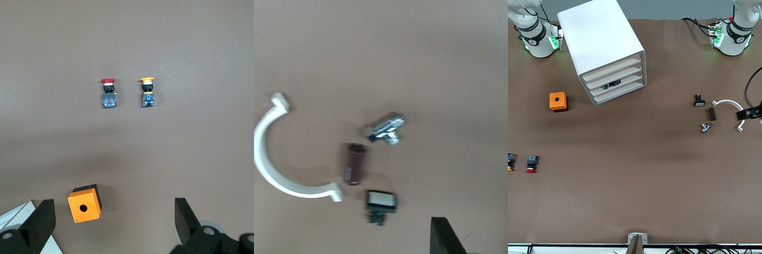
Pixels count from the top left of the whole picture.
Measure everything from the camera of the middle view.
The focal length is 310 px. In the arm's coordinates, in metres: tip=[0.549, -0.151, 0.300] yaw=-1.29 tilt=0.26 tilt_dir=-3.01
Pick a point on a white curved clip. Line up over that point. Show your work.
White curved clip: at (270, 161)
Where the gripper would land: (359, 89)
Gap right in the picture ≈ -0.150 m
Gap up in the picture ≈ -0.123 m
Picture right, in the arm's axes = (cos(yaw), sin(yaw)) = (cos(-1.29), sin(-1.29)) = (0.277, -0.961)
Picture up, in the arm's axes = (-sin(yaw), cos(yaw)) = (0.961, 0.277)
Move = gap right × picture right + gap up × picture up = -0.150 × (0.277, -0.961) + (-0.123) × (0.961, 0.277) = (-0.160, 0.110) m
New position = tip + move = (0.549, -0.151) + (-0.160, 0.110) = (0.389, -0.041) m
Length of the move = √((-0.160)² + 0.110²) = 0.194 m
Lined up to begin with (within 0.02 m)? 0.194 ≥ 0.02, so no
